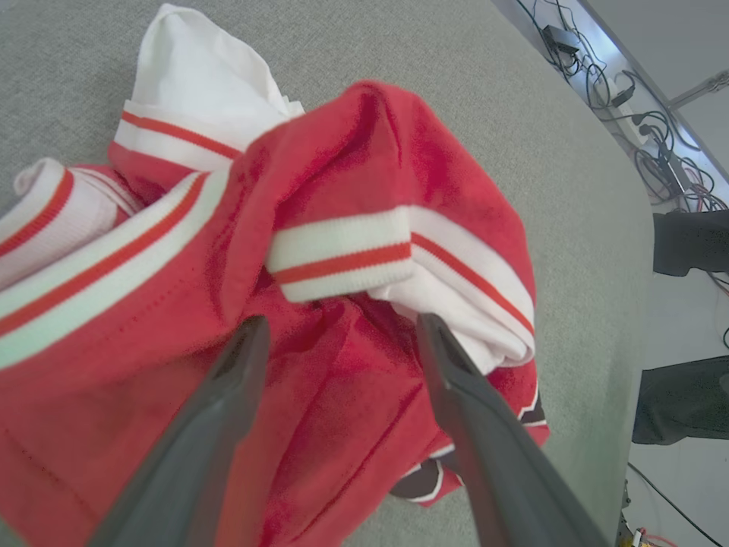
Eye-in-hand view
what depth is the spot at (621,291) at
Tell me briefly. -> About 38.6 cm.
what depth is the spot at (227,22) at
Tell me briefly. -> About 22.0 cm.
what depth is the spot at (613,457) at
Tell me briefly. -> About 31.5 cm.
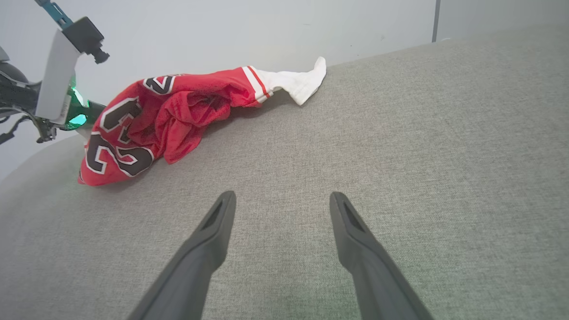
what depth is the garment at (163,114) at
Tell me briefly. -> About 24.3 cm.
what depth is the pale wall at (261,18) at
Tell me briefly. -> About 49.2 cm.
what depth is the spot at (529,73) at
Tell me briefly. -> About 22.9 cm.
